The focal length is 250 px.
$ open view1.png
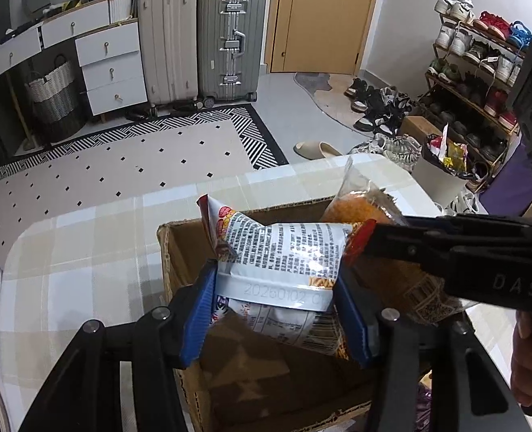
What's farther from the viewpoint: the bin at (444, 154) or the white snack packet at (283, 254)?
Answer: Between the bin at (444, 154) and the white snack packet at (283, 254), the more distant from the lens is the bin.
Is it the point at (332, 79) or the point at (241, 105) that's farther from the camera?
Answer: In this photo, of the point at (332, 79) and the point at (241, 105), the more distant one is the point at (332, 79).
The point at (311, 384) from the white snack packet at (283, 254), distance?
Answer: From the point at (311, 384) to the white snack packet at (283, 254) it is 0.26 meters.
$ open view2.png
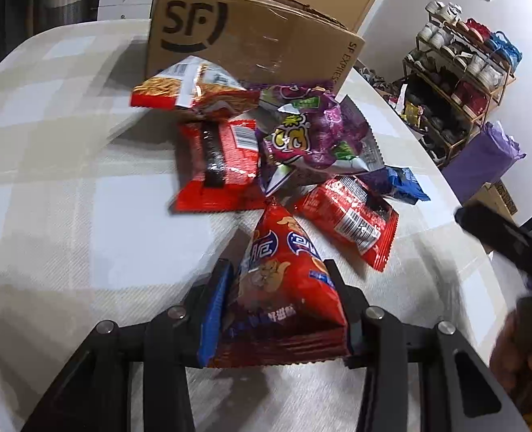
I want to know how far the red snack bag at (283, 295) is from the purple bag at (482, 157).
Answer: The red snack bag at (283, 295) and the purple bag at (482, 157) sit about 1.87 meters from each other.
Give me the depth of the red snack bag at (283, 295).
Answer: The red snack bag at (283, 295) has a depth from the camera of 0.08 meters.
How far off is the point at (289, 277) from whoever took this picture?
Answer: In camera coordinates, the point at (289, 277) has a depth of 0.08 meters.
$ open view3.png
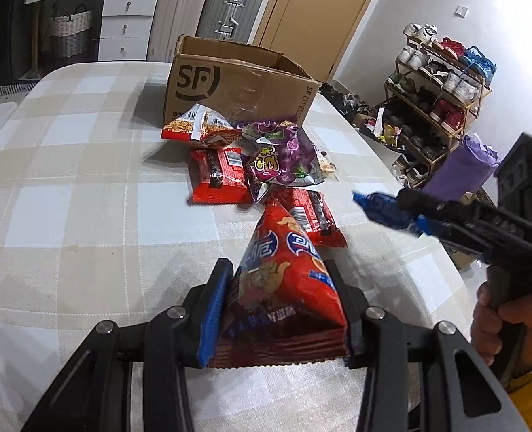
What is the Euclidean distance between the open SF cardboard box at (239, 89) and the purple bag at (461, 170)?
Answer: In the real scene, the open SF cardboard box at (239, 89) and the purple bag at (461, 170) are separated by 1.75 meters, point to point.
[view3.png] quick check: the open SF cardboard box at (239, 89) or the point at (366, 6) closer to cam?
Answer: Checking the open SF cardboard box at (239, 89) against the point at (366, 6), the one with less depth is the open SF cardboard box at (239, 89).
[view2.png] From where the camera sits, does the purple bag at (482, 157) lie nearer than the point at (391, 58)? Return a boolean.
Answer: true
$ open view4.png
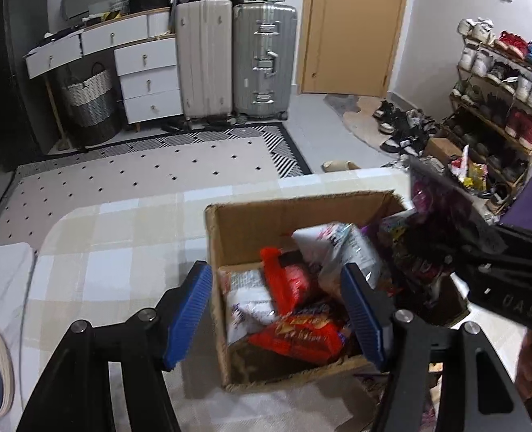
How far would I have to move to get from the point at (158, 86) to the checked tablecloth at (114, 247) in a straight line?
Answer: In the real scene, the point at (158, 86) and the checked tablecloth at (114, 247) are separated by 1.70 meters, point to point.
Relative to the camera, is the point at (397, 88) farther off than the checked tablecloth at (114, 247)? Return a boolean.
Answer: true
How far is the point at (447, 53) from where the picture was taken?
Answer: The distance between the lens and the point at (447, 53) is 1.52 meters.
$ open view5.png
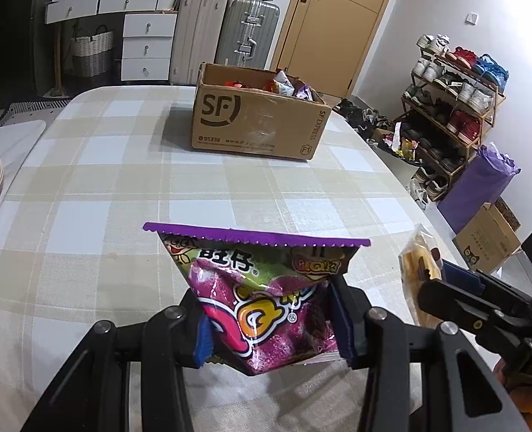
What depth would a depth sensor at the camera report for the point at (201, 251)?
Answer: Relative to the camera, the point at (201, 251) sits at a depth of 0.10 meters.
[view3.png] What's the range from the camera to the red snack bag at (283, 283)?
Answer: The scene depth at the red snack bag at (283, 283) is 0.08 meters.
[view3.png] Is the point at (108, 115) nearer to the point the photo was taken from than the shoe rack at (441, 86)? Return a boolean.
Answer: true
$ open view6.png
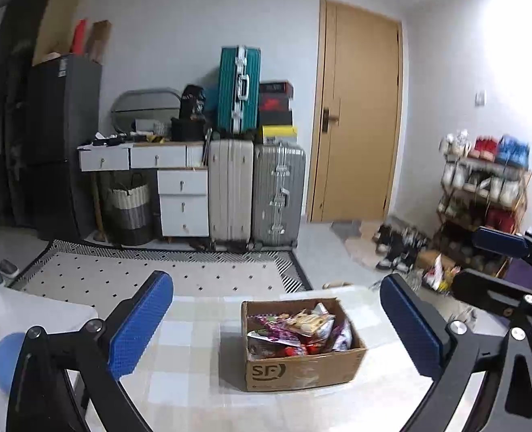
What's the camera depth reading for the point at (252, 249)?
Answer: The estimated depth of the point at (252, 249) from the camera is 2.45 meters.
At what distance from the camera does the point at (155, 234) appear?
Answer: The image puts the point at (155, 234) at a depth of 2.44 meters.
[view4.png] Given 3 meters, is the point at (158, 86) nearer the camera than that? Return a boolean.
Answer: true
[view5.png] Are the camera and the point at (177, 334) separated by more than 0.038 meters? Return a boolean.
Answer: true
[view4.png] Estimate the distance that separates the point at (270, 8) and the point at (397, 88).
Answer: Between the point at (270, 8) and the point at (397, 88), the distance is 1.98 meters.
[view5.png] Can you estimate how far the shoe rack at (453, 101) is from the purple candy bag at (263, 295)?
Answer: The straight-line distance between the purple candy bag at (263, 295) and the shoe rack at (453, 101) is 2.38 meters.
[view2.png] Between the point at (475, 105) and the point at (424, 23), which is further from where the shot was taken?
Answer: Checking the point at (424, 23) against the point at (475, 105), the farther from the camera turns out to be the point at (424, 23).
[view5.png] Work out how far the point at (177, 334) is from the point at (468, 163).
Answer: The distance from the point at (177, 334) to the point at (468, 163) is 2.21 meters.
